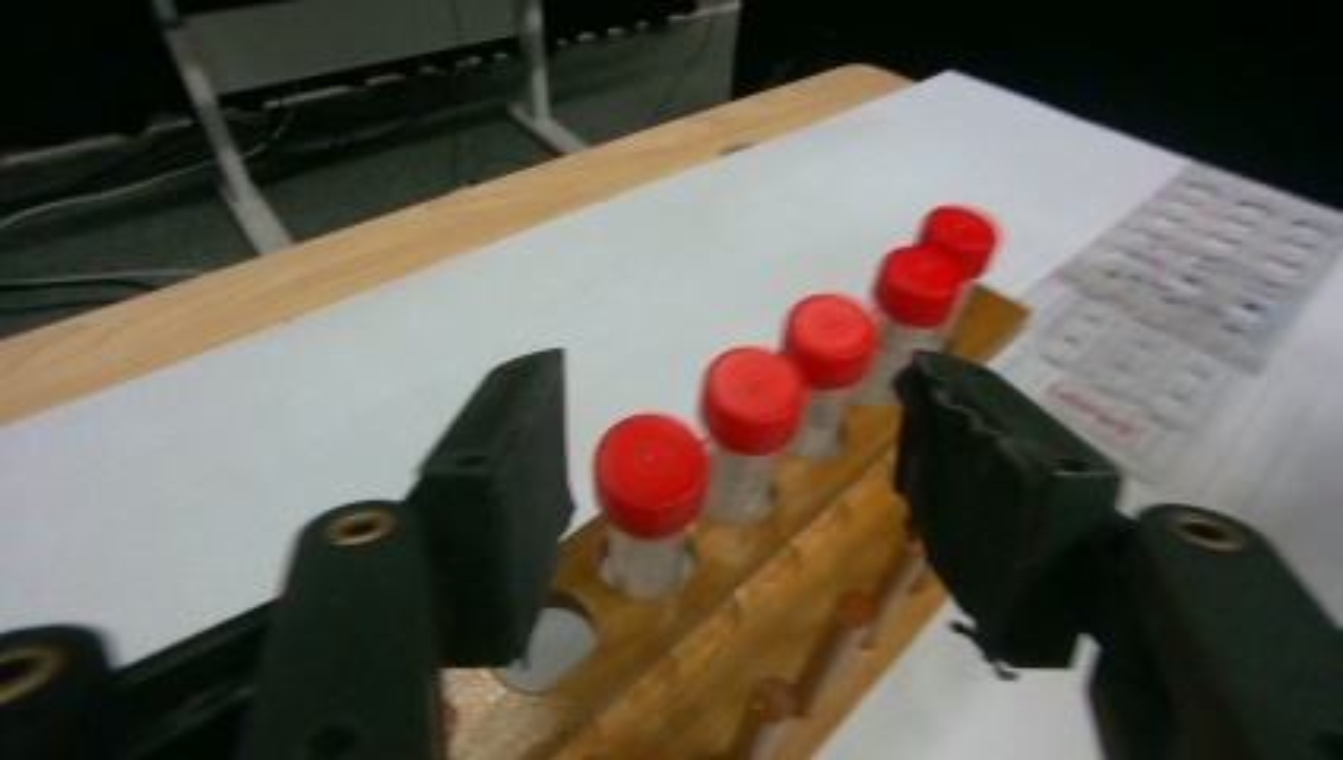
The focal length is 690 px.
width of the red cap seen at (650, 463)? In mm, please. No need to be exact. Return JSON. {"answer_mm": 20}
How far does the light wooden test-tube rack seen at (679, 628) sit from the red cap seen at (650, 463)? In mm, please. No need to be exact. Return JSON. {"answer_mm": 43}
